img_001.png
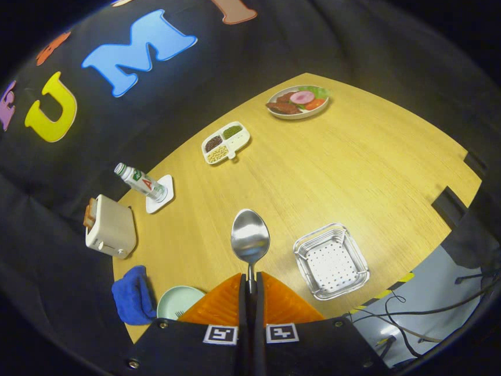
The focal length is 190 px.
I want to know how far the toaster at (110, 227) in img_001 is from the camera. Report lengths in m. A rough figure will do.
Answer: 0.48 meters
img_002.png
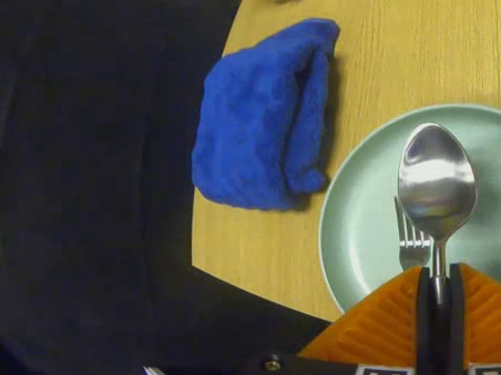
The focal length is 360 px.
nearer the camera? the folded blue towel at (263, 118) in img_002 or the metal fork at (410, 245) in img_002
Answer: the metal fork
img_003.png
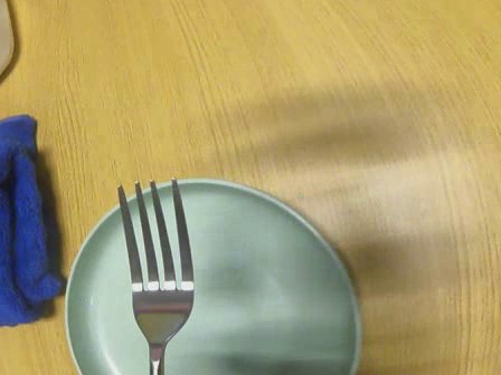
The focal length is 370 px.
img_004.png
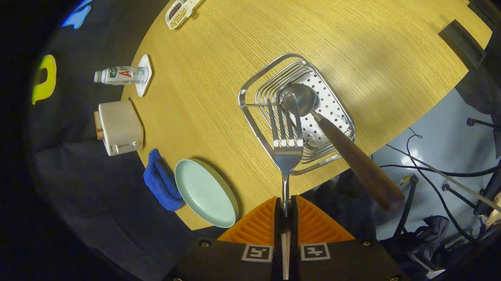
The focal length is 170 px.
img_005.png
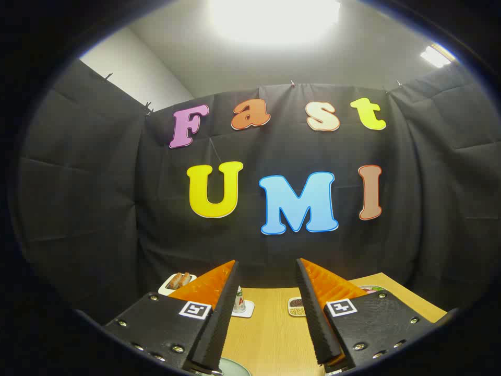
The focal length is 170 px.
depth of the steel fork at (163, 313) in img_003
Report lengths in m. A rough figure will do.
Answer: 0.12 meters
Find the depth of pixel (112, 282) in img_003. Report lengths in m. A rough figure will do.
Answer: 0.24 meters
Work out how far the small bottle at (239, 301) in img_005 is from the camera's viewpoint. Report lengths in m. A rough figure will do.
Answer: 0.54 meters
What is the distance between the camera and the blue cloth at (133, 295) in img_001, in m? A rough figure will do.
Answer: 0.34 meters
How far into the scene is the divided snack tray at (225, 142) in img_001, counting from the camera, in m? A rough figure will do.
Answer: 0.63 meters
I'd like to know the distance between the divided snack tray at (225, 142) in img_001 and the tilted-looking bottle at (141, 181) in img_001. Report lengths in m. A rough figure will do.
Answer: 0.32 meters
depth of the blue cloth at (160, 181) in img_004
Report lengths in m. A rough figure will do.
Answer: 0.45 meters
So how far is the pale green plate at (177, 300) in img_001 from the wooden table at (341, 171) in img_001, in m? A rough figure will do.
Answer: 0.50 meters
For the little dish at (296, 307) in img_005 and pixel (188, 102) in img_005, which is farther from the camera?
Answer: pixel (188, 102) in img_005
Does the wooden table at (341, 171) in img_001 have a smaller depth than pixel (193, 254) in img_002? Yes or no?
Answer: yes
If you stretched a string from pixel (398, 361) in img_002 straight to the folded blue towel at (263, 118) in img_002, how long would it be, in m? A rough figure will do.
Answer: 0.24 meters
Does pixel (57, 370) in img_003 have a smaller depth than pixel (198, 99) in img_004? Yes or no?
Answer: yes
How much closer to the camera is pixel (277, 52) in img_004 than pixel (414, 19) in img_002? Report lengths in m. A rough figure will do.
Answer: 0.04 meters
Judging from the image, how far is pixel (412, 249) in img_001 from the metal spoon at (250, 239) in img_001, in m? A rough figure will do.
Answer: 0.30 meters
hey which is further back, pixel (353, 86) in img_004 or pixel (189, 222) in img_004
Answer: pixel (189, 222) in img_004
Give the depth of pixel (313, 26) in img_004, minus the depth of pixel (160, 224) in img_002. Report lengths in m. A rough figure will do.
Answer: -0.55 meters
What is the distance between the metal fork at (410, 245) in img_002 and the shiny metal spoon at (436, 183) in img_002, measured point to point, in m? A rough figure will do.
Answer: 0.12 meters
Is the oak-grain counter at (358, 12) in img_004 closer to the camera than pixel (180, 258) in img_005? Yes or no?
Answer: yes
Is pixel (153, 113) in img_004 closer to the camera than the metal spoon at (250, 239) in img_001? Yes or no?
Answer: no
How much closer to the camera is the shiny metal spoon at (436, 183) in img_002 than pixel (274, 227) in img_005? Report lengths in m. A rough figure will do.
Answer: 0.67 meters
